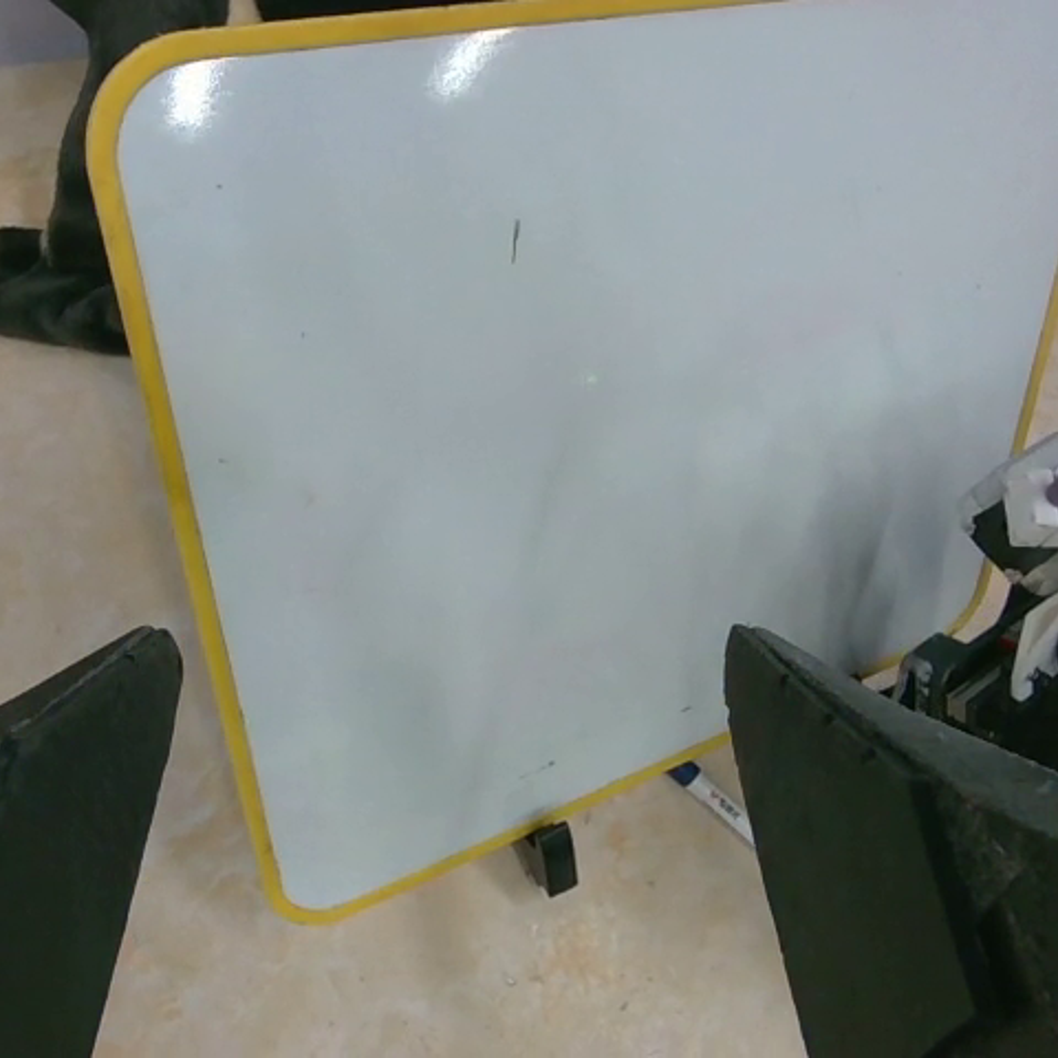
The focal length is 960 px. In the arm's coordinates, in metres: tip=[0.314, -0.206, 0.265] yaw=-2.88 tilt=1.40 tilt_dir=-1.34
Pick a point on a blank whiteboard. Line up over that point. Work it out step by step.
Blank whiteboard: pixel (585, 276)
Spot straight below the gripper: (329, 884)
Error right in the image ~ 0.049 m
Error up in the image ~ 0.138 m
Image right, in the arm's axes = (cos(yaw), sin(yaw)) = (cos(-2.88), sin(-2.88)) = (-0.966, -0.259)
Image up, in the arm's axes = (-sin(yaw), cos(yaw)) = (0.259, -0.966)
Move = error right * image right + error up * image up = 0.049 * (-0.966, -0.259) + 0.138 * (0.259, -0.966) = (-0.012, -0.146) m
Goal = tip + move = (0.314, -0.206) + (-0.012, -0.146) = (0.302, -0.352) m
Length of the move = sqrt((-0.012)**2 + (-0.146)**2) = 0.146 m
Lined up to begin with (within 0.02 m)? 0.146 >= 0.02, so no
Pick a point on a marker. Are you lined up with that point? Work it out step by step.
Marker: pixel (688, 776)
Spot straight below the gripper: (329, 884)
Error right in the image ~ 0.153 m
Error up in the image ~ 0.055 m
Image right, in the arm's axes = (cos(yaw), sin(yaw)) = (cos(-2.88), sin(-2.88)) = (-0.966, -0.259)
Image up, in the arm's axes = (-sin(yaw), cos(yaw)) = (0.259, -0.966)
Move = error right * image right + error up * image up = 0.153 * (-0.966, -0.259) + 0.055 * (0.259, -0.966) = (-0.134, -0.093) m
Goal = tip + move = (0.314, -0.206) + (-0.134, -0.093) = (0.180, -0.299) m
Length of the move = sqrt((-0.134)**2 + (-0.093)**2) = 0.163 m
Lined up (within 0.02 m)? 0.163 >= 0.02, so no
